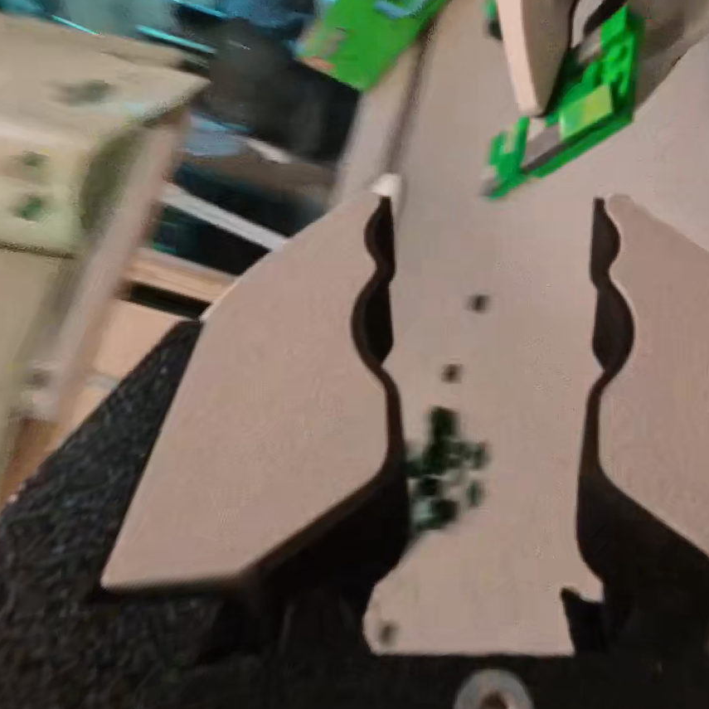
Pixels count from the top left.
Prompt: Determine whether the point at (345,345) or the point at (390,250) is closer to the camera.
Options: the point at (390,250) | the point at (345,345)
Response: the point at (345,345)

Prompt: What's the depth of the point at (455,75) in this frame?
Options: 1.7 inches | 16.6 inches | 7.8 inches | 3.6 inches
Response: 16.6 inches

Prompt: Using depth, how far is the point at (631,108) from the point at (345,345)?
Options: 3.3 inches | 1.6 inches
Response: 3.3 inches

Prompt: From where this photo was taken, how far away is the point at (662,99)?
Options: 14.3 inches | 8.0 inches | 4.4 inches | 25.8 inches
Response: 8.0 inches

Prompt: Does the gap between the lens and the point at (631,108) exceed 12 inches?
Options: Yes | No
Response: No

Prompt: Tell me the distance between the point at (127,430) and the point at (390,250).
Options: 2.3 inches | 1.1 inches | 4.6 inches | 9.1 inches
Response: 2.3 inches

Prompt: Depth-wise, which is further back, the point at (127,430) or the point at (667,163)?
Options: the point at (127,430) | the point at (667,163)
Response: the point at (667,163)

